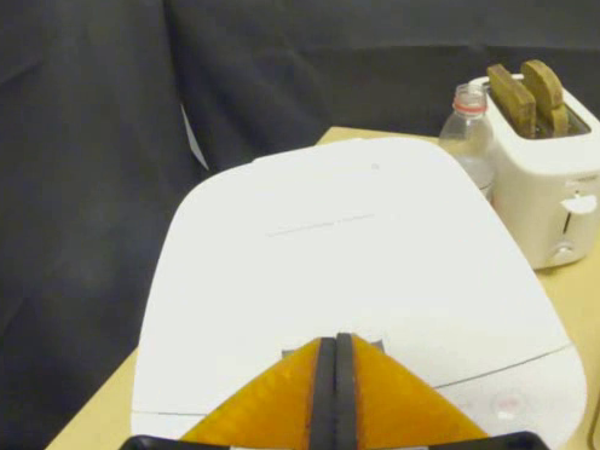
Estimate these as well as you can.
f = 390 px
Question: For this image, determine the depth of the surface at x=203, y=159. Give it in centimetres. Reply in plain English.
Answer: The camera is 96.1 cm from the surface at x=203, y=159.

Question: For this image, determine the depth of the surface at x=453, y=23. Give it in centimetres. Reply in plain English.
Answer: The camera is 51.6 cm from the surface at x=453, y=23.

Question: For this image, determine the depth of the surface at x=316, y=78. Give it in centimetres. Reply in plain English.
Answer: The camera is 68.8 cm from the surface at x=316, y=78.

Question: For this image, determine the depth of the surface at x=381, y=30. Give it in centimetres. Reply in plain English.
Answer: The camera is 57.1 cm from the surface at x=381, y=30.

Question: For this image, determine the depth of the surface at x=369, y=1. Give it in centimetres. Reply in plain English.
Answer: The camera is 54.2 cm from the surface at x=369, y=1.

